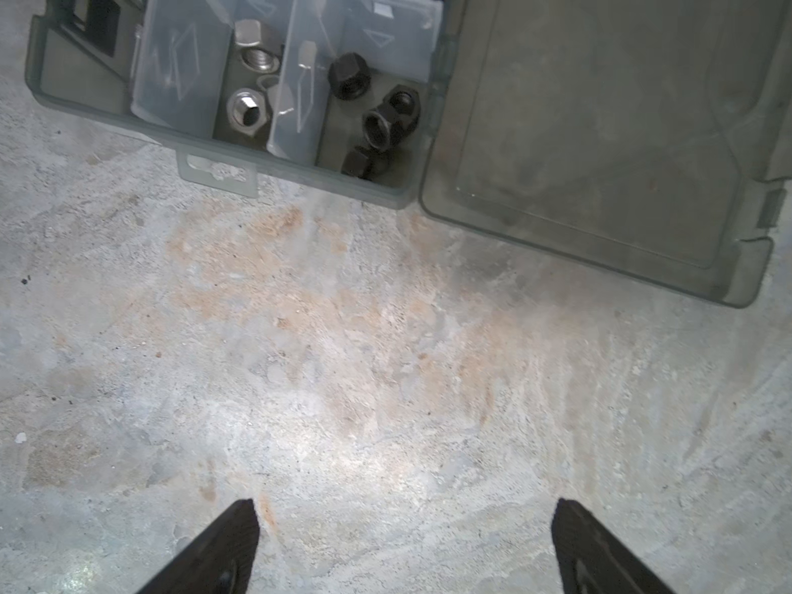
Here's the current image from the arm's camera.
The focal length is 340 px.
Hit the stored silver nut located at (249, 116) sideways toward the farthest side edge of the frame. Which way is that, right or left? right
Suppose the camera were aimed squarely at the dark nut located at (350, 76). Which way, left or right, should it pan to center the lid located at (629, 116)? right
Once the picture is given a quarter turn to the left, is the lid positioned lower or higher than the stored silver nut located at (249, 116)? higher
